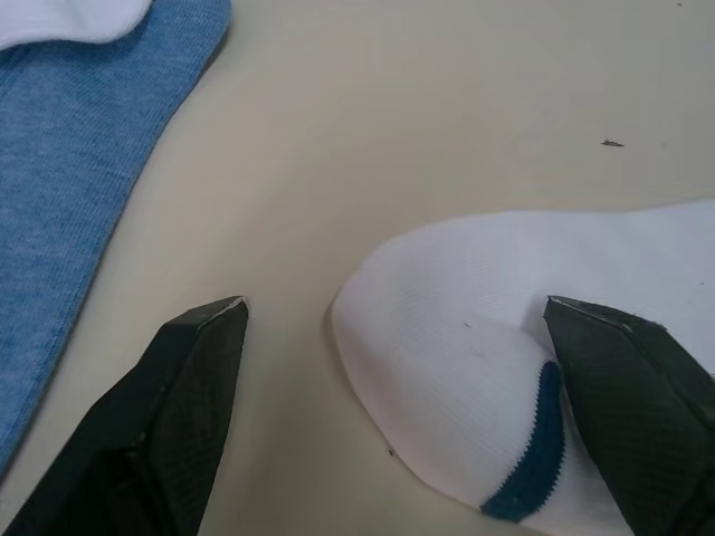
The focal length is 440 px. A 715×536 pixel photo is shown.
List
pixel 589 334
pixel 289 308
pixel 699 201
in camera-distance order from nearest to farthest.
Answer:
1. pixel 589 334
2. pixel 289 308
3. pixel 699 201

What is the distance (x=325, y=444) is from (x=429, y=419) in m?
0.021

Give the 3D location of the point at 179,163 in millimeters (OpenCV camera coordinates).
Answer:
(-48, -28, 118)

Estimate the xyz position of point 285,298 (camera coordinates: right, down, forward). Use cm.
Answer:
(-1.7, 0.7, 10.2)

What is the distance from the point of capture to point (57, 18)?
0.120m

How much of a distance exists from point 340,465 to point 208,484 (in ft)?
0.080

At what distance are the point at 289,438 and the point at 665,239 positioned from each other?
0.363ft

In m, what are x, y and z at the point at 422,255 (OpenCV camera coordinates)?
(0.016, -0.003, 0.107)

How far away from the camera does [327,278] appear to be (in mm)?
104

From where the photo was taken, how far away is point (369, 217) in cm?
11.4

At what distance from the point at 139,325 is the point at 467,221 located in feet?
0.269

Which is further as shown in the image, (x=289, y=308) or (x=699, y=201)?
(x=699, y=201)

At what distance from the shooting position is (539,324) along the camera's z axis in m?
0.098

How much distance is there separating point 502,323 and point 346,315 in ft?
0.112

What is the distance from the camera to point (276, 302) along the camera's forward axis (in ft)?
0.331

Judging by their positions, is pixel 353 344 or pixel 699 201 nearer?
pixel 353 344

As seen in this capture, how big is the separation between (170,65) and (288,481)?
0.393 feet

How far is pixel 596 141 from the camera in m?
0.140

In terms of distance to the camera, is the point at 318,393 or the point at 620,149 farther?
the point at 620,149

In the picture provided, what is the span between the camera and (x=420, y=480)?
8.4 centimetres

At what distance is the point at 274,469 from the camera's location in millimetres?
84

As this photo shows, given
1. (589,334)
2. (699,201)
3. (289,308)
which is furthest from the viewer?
(699,201)

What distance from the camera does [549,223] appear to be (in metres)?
0.118
